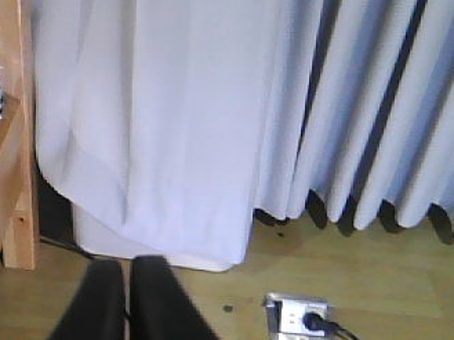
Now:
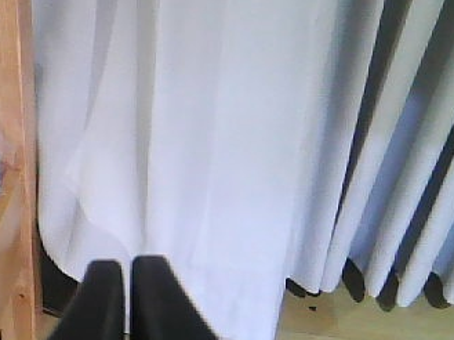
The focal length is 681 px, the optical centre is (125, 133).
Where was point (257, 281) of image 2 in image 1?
[228, 200]
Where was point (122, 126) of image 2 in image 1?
[108, 61]
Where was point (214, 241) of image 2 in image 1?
[190, 164]
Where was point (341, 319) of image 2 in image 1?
[305, 243]
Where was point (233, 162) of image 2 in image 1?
[206, 92]
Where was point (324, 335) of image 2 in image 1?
[291, 256]
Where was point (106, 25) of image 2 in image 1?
out of view
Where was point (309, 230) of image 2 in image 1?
[276, 161]
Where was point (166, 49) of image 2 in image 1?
out of view
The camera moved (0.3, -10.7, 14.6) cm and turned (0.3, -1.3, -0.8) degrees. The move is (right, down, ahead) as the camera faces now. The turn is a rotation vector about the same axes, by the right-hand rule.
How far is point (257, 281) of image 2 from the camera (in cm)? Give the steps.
Same point in image 1: (228, 200)
Lens distortion: small
Corrected for the turn = (228, 200) rotated by (-0.3, 1.3, 0.8) degrees = (243, 205)
Shift in y = 205 − 281 = -76 px
Pixels from centre = 205 − 133 = 72 px
Depth = (focal length × move down − pixels from centre × move ahead) ÷ shift = (681 × (-10.7) − 72 × 14.6) ÷ (-76) = (-7286.7 − 1051.2) ÷ (-76) = -8337.9 ÷ (-76) = 109.7 cm
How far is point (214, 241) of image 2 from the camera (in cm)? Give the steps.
Same point in image 1: (190, 164)
Lens distortion: small
Corrected for the turn = (190, 164) rotated by (-0.3, 1.3, 0.8) degrees = (205, 169)
Shift in y = 169 − 241 = -72 px
Pixels from centre = 169 − 133 = 36 px
Depth = (focal length × move down − pixels from centre × move ahead) ÷ shift = (681 × (-10.7) − 36 × 14.6) ÷ (-72) = (-7286.7 − 525.6) ÷ (-72) = -7812.3 ÷ (-72) = 108.5 cm
